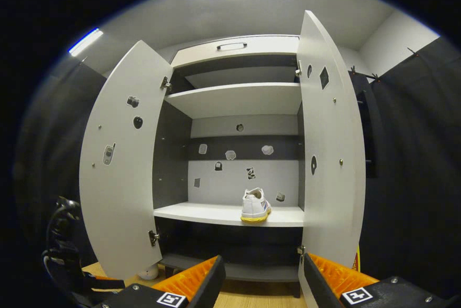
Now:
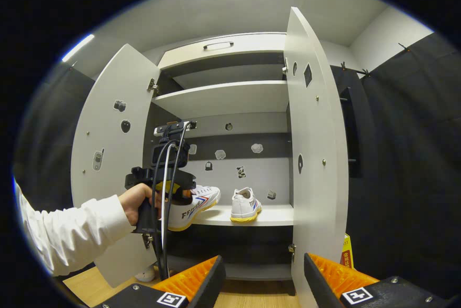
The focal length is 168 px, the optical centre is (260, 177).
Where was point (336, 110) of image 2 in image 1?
[354, 111]
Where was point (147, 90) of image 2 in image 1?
[160, 88]
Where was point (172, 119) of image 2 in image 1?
[183, 118]
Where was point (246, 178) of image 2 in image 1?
[255, 179]
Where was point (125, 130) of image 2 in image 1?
[137, 126]
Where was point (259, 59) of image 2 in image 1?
[272, 61]
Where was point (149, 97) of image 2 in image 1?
[162, 95]
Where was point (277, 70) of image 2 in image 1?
[289, 73]
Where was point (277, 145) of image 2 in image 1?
[287, 148]
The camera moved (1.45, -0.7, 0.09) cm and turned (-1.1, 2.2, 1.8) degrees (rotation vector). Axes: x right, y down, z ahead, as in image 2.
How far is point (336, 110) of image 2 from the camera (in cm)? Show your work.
In image 1: (354, 111)
Lens distortion: too large to triangulate
Depth by eye ≈ 16.1 cm
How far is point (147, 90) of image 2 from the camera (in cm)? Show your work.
In image 1: (160, 88)
Lens distortion: too large to triangulate
Depth by eye ≈ 40.2 cm
